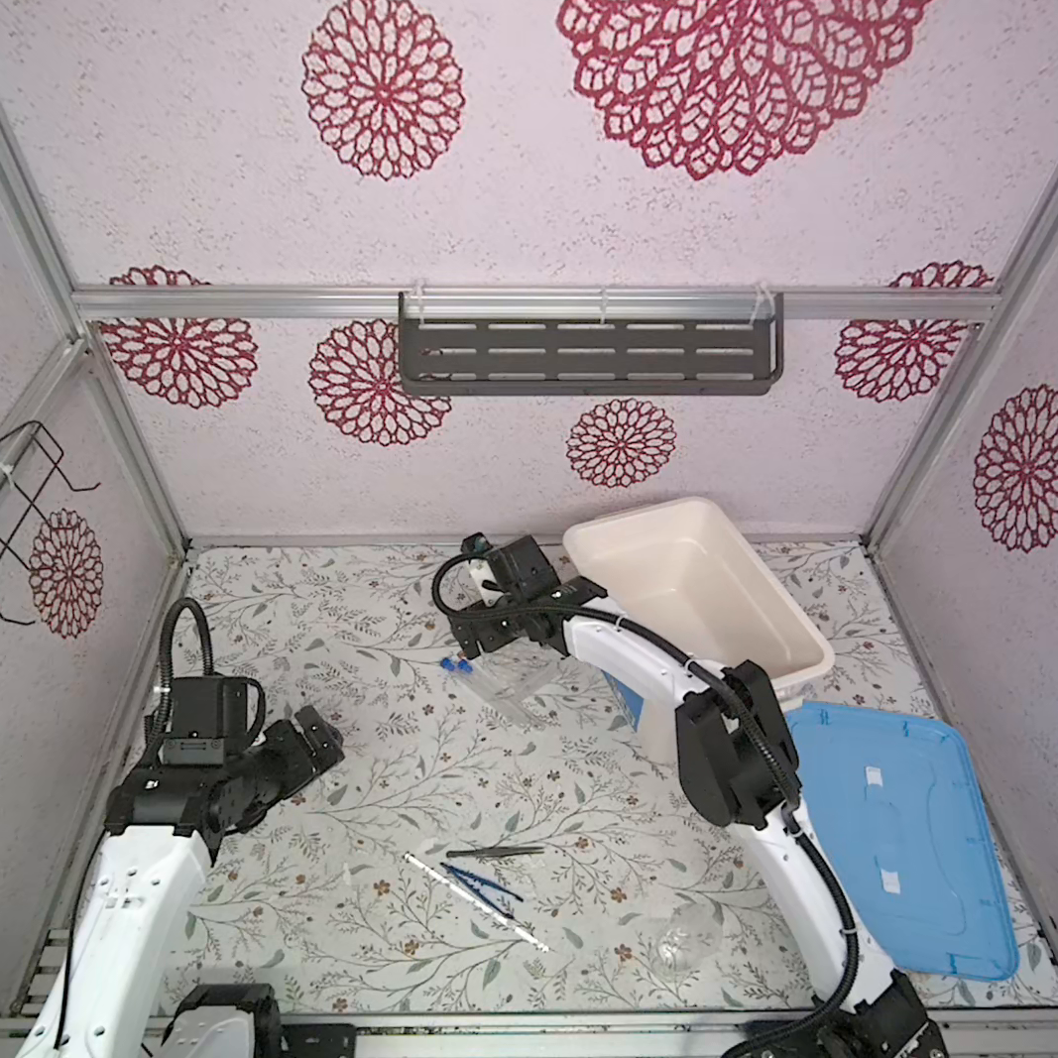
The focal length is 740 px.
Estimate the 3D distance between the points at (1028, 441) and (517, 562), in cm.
68.2
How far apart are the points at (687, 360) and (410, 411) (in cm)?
40.6
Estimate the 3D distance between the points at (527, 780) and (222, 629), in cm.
52.3
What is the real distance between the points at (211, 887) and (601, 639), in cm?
55.1
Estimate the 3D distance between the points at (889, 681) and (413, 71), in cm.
98.0
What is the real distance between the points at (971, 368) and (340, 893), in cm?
107.6
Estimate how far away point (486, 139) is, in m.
0.821
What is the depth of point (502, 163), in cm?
83.9
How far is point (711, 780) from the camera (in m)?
0.639
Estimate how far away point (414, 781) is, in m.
0.965
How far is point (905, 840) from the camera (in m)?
0.909
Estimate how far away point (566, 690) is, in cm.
105.2
